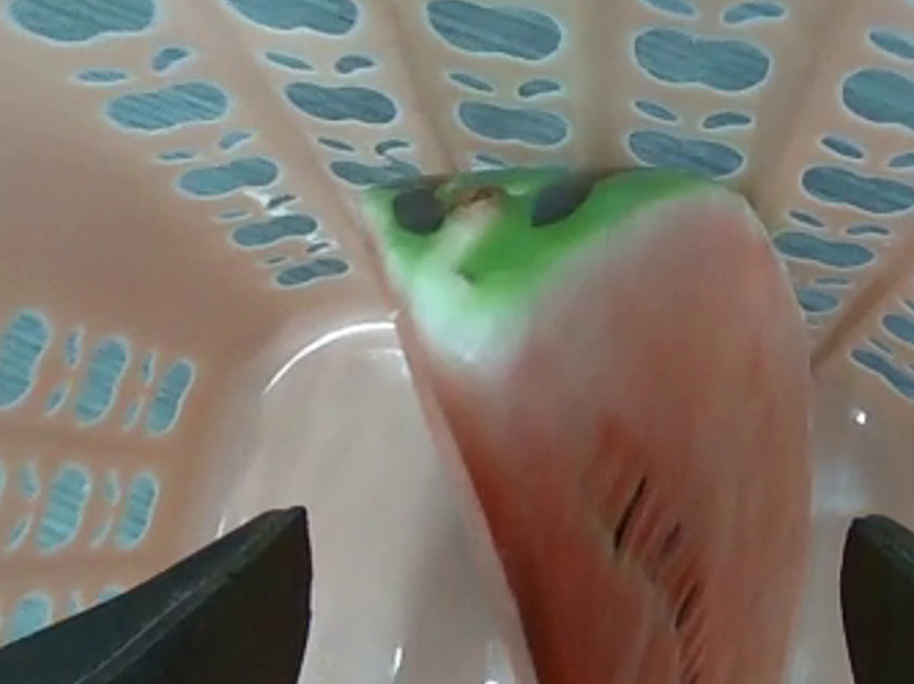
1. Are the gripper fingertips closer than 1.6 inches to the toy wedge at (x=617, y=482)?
Yep.
